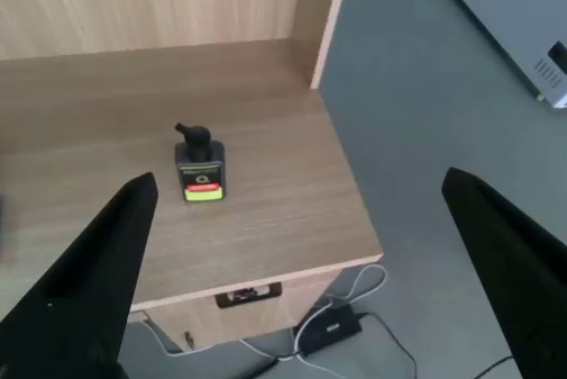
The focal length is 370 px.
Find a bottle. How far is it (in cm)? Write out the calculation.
Pixel: (201, 151)
Edge pixels: (176, 162), (224, 160)
Apparent span = √((224 − 176)² + (162 − 160)²) = 48 px
Real span ≈ 6.0 cm
Distance = focal length × real span ÷ apparent span = 370 × 6.0 ÷ 48 = 46.2 cm
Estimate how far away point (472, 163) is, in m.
1.58
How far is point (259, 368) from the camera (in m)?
1.12
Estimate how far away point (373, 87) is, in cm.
173.8
